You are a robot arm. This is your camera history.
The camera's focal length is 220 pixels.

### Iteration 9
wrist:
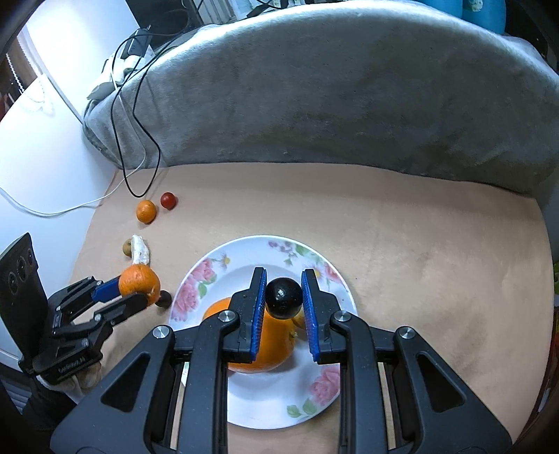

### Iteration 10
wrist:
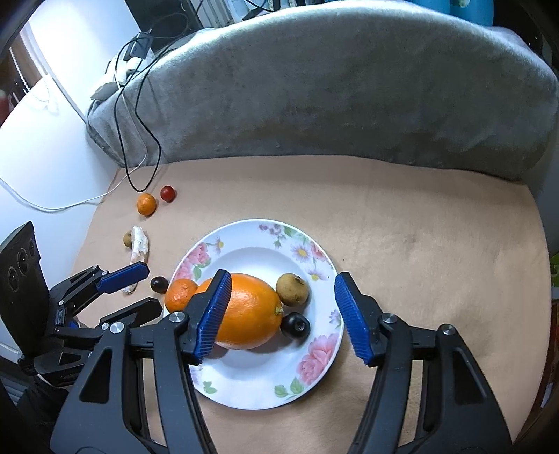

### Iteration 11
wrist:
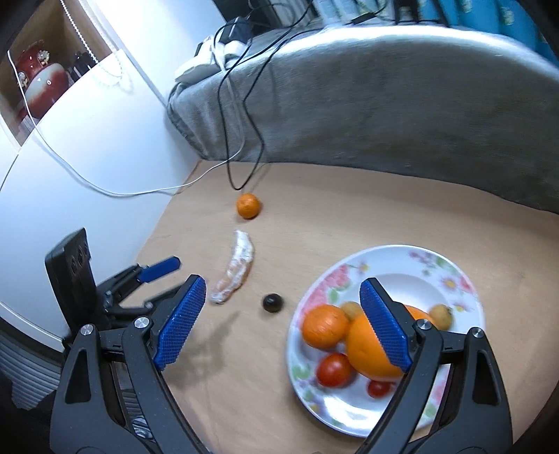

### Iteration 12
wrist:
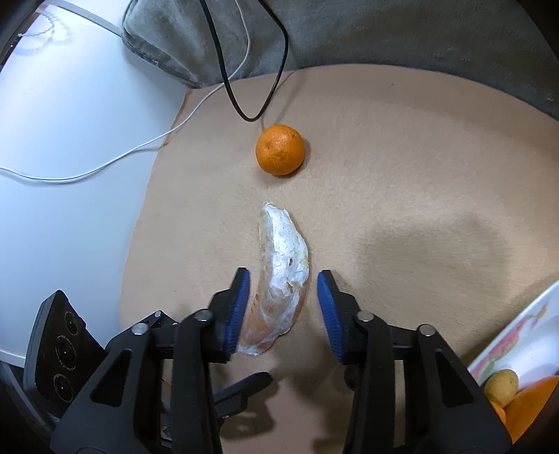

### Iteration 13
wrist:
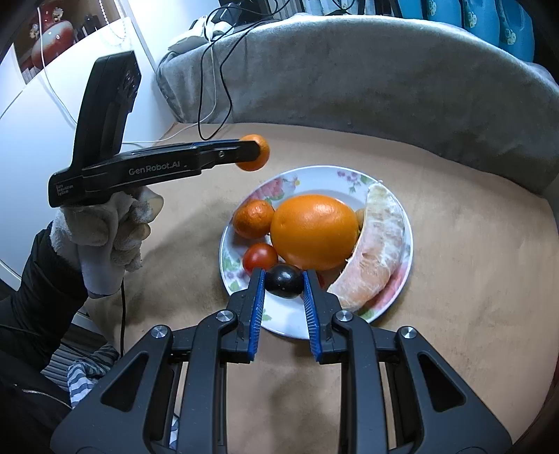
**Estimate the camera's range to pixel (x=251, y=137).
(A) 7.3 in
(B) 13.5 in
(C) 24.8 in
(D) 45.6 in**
A

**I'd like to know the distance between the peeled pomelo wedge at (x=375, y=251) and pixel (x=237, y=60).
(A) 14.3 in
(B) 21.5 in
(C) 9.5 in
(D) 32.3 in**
A

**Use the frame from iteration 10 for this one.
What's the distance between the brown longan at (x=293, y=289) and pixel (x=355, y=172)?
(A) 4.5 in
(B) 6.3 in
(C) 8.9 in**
B

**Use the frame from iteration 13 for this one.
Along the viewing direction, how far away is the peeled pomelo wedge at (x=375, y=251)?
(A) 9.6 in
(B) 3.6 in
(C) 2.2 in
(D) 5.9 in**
D

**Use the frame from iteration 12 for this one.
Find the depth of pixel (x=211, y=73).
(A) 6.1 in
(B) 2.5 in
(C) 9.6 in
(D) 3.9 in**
C

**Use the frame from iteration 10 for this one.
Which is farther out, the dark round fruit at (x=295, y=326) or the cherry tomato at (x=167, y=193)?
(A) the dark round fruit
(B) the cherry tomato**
B

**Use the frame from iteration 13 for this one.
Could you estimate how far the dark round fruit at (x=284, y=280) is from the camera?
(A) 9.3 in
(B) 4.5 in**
B

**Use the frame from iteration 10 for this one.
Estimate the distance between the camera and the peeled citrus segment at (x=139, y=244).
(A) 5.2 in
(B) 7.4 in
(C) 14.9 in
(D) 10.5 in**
D

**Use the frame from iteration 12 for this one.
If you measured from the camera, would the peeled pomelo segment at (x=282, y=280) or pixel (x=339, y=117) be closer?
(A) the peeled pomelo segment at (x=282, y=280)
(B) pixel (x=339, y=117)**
A

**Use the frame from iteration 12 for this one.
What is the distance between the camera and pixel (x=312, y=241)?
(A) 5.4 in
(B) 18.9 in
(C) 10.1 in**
A

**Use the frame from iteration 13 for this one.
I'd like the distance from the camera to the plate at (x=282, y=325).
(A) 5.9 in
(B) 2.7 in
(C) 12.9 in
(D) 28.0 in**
A

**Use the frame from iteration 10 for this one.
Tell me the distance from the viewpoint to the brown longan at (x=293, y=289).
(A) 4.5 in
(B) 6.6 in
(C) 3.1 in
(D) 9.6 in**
B

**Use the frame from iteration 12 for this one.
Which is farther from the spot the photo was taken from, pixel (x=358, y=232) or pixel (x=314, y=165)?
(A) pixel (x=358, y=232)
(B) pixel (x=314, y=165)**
B

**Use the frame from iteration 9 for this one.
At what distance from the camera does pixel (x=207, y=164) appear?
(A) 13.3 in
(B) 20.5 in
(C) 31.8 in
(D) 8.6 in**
A

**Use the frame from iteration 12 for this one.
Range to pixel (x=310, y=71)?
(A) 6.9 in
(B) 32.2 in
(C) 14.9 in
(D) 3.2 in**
A

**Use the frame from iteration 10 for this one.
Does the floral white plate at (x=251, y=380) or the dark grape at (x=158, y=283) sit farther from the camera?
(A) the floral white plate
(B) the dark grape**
B

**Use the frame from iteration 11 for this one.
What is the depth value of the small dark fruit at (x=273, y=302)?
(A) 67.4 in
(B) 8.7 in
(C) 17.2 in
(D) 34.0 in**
B

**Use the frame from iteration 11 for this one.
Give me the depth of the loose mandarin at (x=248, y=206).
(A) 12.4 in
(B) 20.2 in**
A

